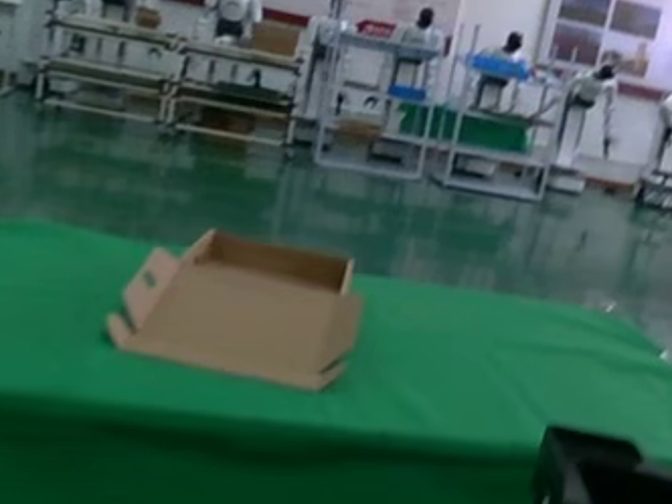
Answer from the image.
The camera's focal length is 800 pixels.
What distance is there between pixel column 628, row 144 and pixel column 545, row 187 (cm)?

~133.2 cm.

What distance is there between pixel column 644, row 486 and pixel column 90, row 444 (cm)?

~56.5 cm.

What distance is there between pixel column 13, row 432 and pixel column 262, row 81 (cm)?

~633.5 cm.

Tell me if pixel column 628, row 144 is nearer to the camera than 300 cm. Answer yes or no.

No.

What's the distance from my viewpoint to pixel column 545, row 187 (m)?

~7.083 m.

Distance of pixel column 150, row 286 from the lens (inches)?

~42.4 in.

